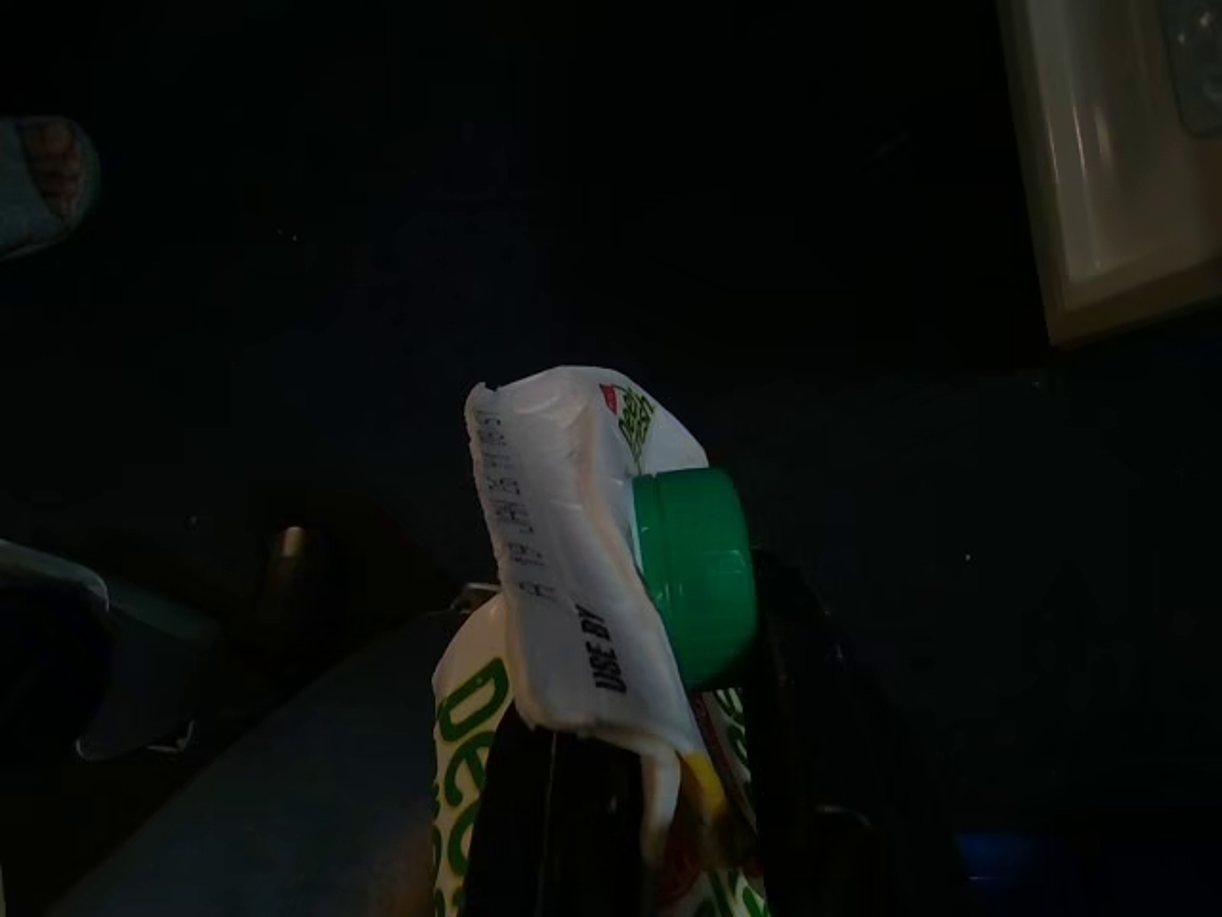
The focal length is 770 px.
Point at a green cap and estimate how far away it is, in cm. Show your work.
Position in the image: (690, 514)
Endpoints: (683, 470), (713, 686)
Size in the image = sqrt((713 - 683)^2 + (686 - 470)^2) = 218 px
Actual size ≈ 2.5 cm
Distance from the camera = focal length * actual size / size in the image = 770 * 2.5 / 218 = 8.8 cm
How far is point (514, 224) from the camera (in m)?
0.642
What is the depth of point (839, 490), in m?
0.624
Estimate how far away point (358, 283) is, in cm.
65.2
